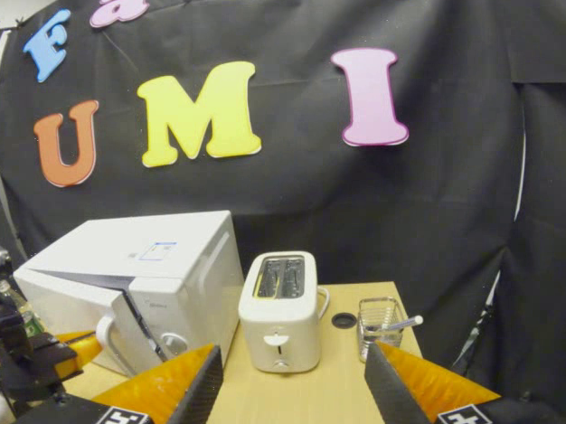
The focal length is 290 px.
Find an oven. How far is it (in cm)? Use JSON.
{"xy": [144, 285], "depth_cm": 35.8}
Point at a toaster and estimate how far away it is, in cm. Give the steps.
Pixel: (280, 312)
Endpoints: (238, 312), (322, 312)
Size in the image = 322 - 238 = 84 px
Actual size ~ 12.9 cm
Depth = focal length * actual size / size in the image = 290 * 12.9 / 84 = 44.5 cm
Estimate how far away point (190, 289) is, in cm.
38.4
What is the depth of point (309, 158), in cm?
71.1
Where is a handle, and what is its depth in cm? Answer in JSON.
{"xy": [105, 338], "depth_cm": 30.7}
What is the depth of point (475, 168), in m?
0.66
